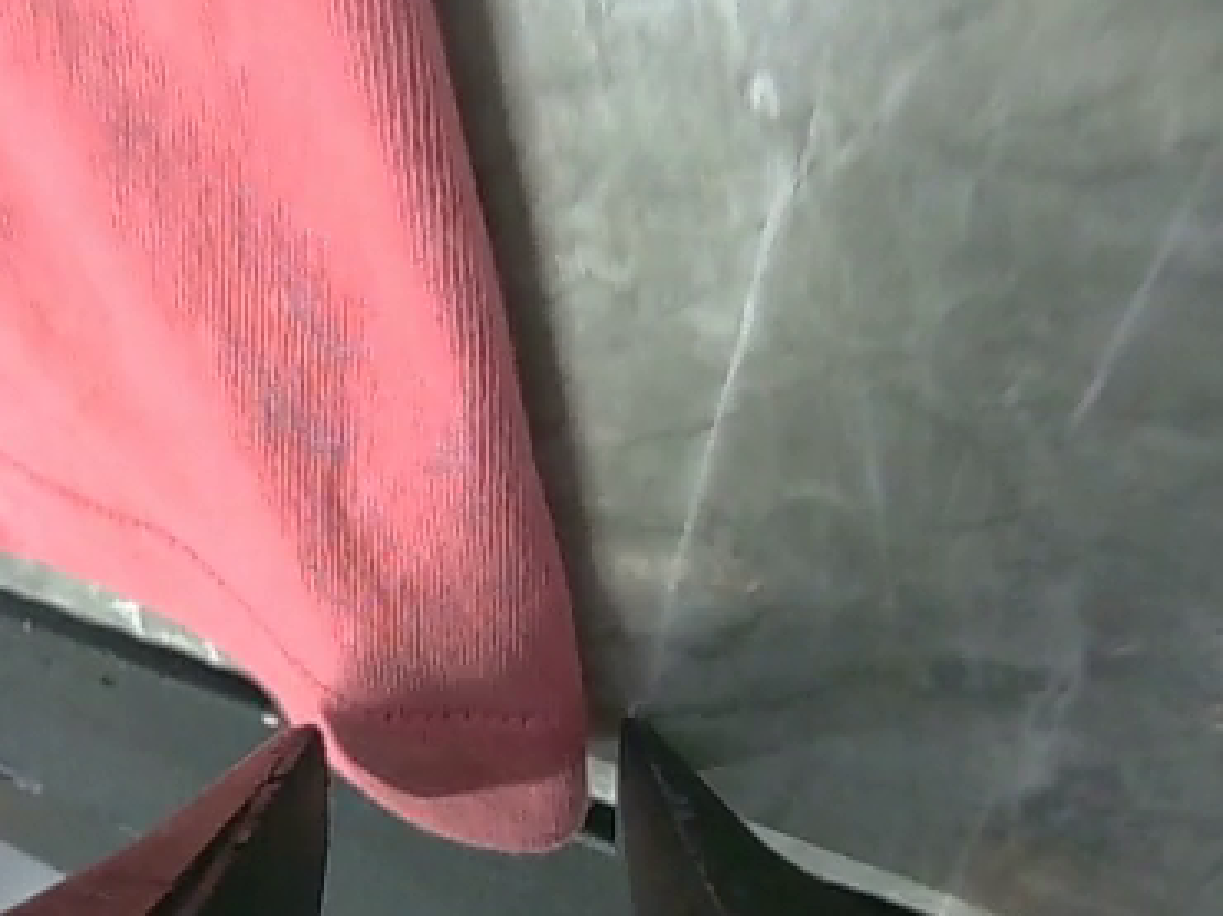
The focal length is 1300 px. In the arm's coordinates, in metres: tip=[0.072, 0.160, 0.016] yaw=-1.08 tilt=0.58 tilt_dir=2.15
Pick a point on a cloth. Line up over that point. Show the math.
Cloth: at (1, 150)
Where the gripper would land: (469, 752)
Error right in the picture ≈ -0.057 m
Error up in the picture ≈ 0.054 m
Picture right, in the arm's axes = (cos(yaw), sin(yaw)) = (cos(-1.08), sin(-1.08)) = (0.471, -0.882)
Picture up, in the arm's axes = (-sin(yaw), cos(yaw)) = (0.882, 0.471)
Move = error right * picture right + error up * picture up = -0.057 * (0.471, -0.882) + 0.054 * (0.882, 0.471) = (0.021, 0.076) m
Goal = tip + move = (0.072, 0.160) + (0.021, 0.076) = (0.093, 0.236) m
Length of the move = sqrt(0.021^2 + 0.076^2) = 0.079 m
Lined up to begin with (within 0.02 m)? 0.079 >= 0.02, so no
